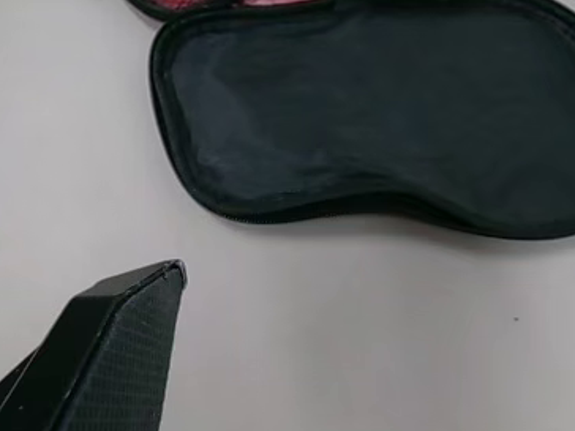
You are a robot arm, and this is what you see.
Where along the depth axis is pixel x=398, y=403, counting from the camera? Tell me briefly.
The depth is 0.229 m.
Estimate how far from the lens pixel x=435, y=387 is. Tell me briefly.
It's about 0.233 m away.
Would you say pixel x=390, y=243 sits under 0.5 m away from the camera?
Yep
How much distance separates the camera from pixel x=166, y=119? Tell me briefly.
The depth is 0.263 m.
Judge whether pixel x=169, y=48 lies more than 0.7 m away from the camera.
Nope
Pixel x=409, y=168 closer than 0.6 m to the lens?
Yep
camera to pixel x=460, y=194 distance pls
Tell me briefly.
Pixel x=460, y=194 sits about 0.270 m away.
